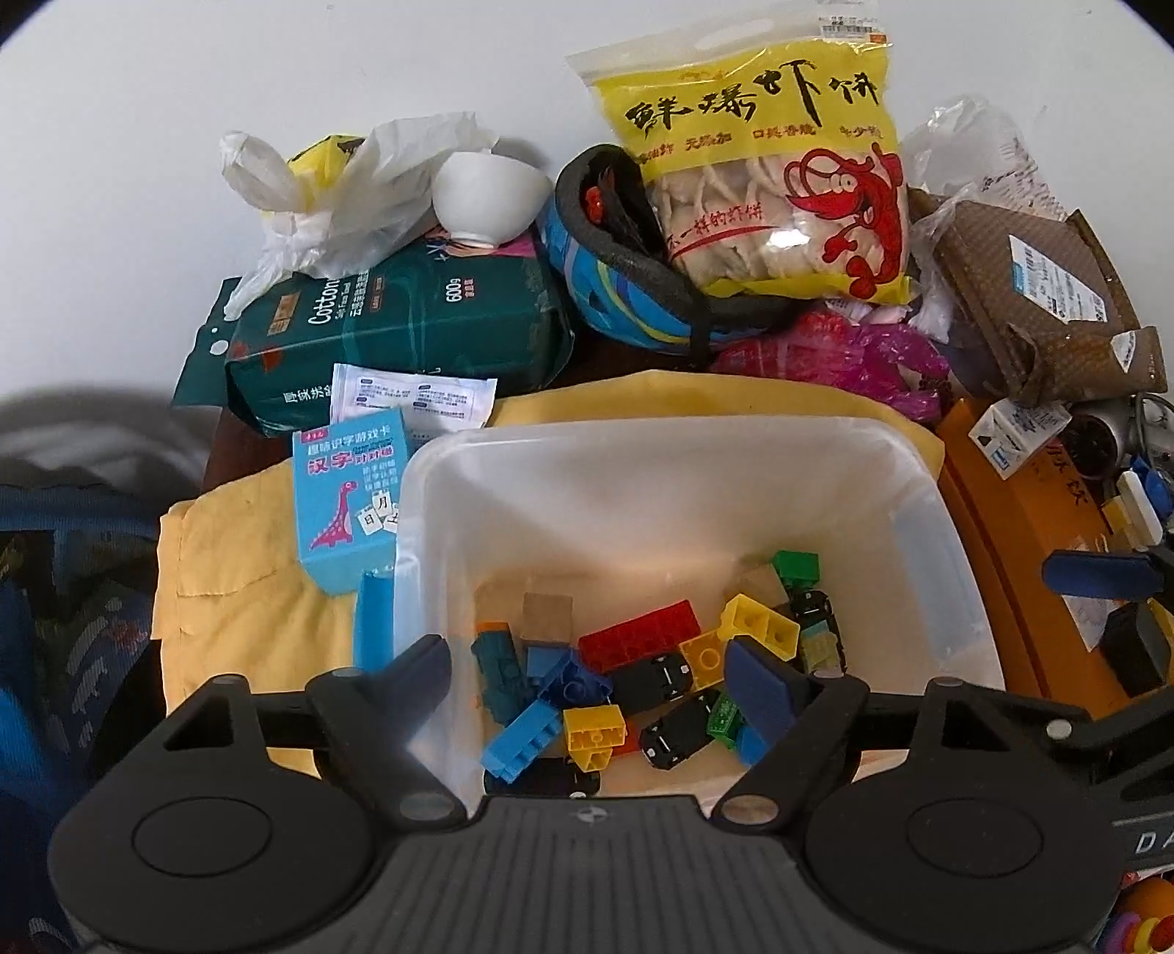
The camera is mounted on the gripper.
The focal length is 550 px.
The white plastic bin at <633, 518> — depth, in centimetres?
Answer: About 31.6 cm.
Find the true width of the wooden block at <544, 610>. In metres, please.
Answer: It's about 0.029 m across.
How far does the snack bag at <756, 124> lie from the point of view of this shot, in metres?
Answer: Maybe 0.334 m.
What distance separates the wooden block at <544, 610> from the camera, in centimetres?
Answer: That's 32.5 cm.
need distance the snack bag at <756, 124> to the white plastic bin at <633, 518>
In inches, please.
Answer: approx 13.0 in
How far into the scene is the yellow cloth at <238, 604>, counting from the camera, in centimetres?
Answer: It's roughly 30.6 cm from the lens.
